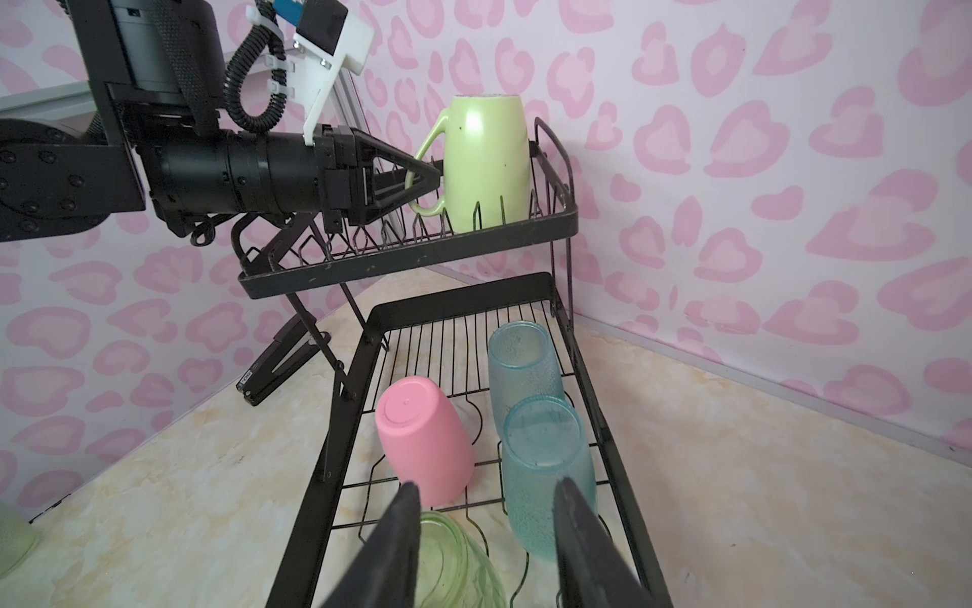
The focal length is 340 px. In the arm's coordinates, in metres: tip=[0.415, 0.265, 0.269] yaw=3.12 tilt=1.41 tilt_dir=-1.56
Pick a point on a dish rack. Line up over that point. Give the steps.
Dish rack: pixel (410, 261)
Going straight down, the gripper lands: below the image
Offset right in the image ≈ -0.055 m
Offset up in the image ≈ 0.174 m
Image right, in the arm's axes = (cos(yaw), sin(yaw)) = (cos(3.12), sin(3.12)) = (-1.000, 0.022)
Image up, in the arm's axes = (-sin(yaw), cos(yaw)) = (-0.022, -1.000)
Move = offset right × image right + offset up × image up = -0.055 × (-1.000, 0.022) + 0.174 × (-0.022, -1.000) = (0.051, -0.175) m
New position = tip + move = (0.415, 0.265) + (0.051, -0.175) = (0.466, 0.090) m
Length of the move = √(0.051² + (-0.175)²) = 0.182 m
Lined up before moving (within 0.02 m)? 0.182 ≥ 0.02, so no
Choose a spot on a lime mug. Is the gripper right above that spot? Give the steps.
Lime mug: pixel (486, 163)
Going straight down, the gripper lands: below the image
Offset right in the image ≈ 0.010 m
Offset up in the image ≈ 0.239 m
Image right, in the arm's axes = (cos(yaw), sin(yaw)) = (cos(3.12), sin(3.12)) = (-1.000, 0.022)
Image up, in the arm's axes = (-sin(yaw), cos(yaw)) = (-0.022, -1.000)
Move = offset right × image right + offset up × image up = 0.010 × (-1.000, 0.022) + 0.239 × (-0.022, -1.000) = (-0.015, -0.239) m
New position = tip + move = (0.415, 0.265) + (-0.015, -0.239) = (0.400, 0.026) m
Length of the move = √((-0.015)² + (-0.239)²) = 0.239 m
Lined up (within 0.02 m)? 0.239 ≥ 0.02, so no
